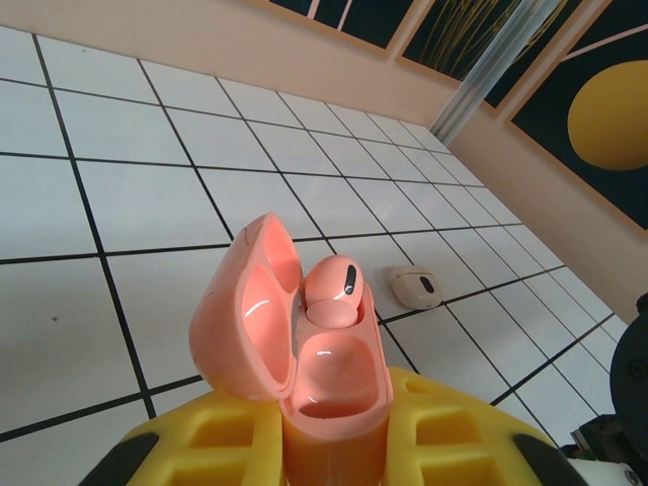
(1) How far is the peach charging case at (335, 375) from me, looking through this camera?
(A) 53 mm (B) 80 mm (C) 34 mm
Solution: B
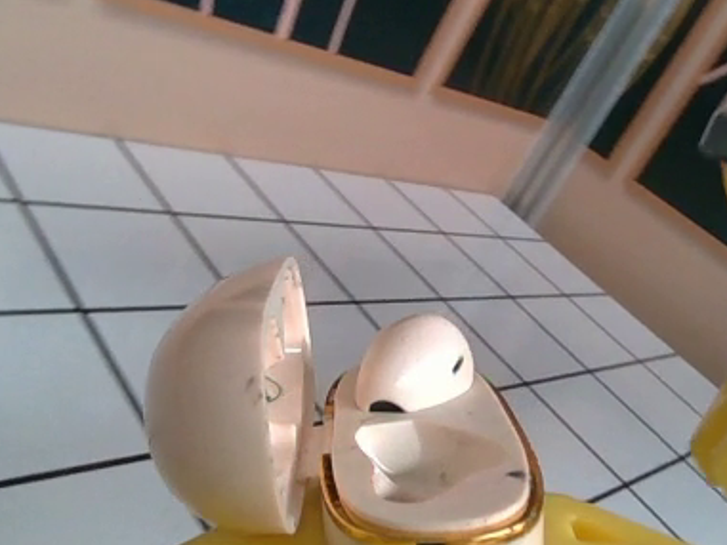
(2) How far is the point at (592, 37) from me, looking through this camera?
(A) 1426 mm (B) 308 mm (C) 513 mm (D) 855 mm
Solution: D
